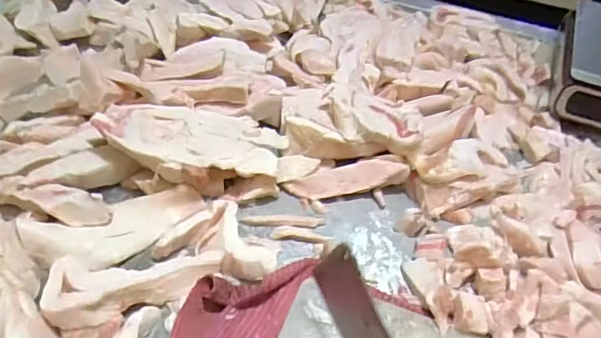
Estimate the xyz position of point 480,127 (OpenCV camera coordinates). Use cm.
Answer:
(27.3, -6.2, 74.2)

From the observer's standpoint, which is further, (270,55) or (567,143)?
(270,55)

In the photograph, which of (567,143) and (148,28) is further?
(148,28)

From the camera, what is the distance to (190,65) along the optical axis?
777mm

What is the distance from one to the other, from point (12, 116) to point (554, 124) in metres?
0.812

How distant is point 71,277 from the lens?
53.1 cm

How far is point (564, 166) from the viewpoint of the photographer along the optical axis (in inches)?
28.31

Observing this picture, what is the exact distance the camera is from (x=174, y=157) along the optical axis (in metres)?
0.606

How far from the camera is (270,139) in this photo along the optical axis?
26.53 inches

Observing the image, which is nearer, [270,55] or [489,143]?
[489,143]

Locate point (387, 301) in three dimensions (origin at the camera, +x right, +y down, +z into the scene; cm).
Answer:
(10.2, 15.4, 57.2)

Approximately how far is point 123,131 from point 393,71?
43.6cm

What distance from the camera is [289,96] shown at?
29.09 inches

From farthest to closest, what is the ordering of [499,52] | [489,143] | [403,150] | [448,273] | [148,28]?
[499,52]
[148,28]
[489,143]
[403,150]
[448,273]

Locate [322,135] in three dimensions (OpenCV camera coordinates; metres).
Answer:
(0.030, -0.045, 0.672)

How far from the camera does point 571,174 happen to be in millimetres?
710

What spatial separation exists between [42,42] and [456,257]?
747mm

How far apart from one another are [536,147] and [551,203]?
0.099 metres

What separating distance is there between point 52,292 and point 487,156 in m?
0.579

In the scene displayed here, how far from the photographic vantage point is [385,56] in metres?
0.834

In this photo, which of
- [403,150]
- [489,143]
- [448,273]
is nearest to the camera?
[448,273]

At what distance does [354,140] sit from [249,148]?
144 millimetres

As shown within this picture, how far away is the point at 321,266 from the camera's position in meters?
0.491
